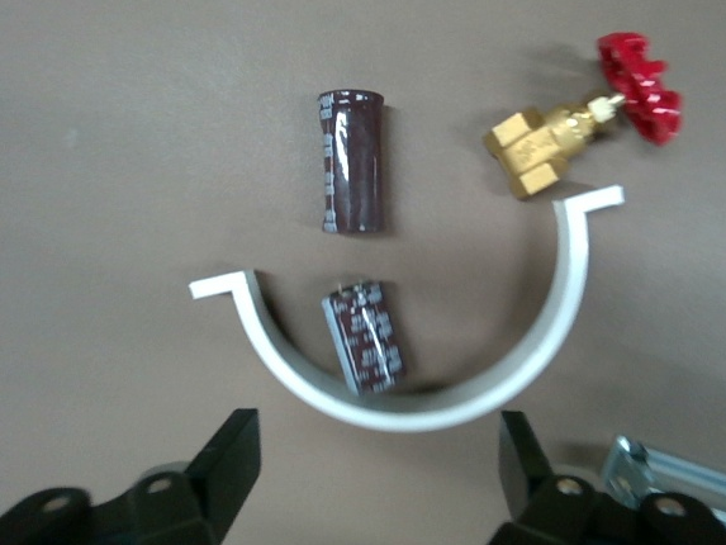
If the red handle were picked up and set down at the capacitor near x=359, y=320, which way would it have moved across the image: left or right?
left
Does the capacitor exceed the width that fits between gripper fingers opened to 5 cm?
no
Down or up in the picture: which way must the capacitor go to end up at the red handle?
up
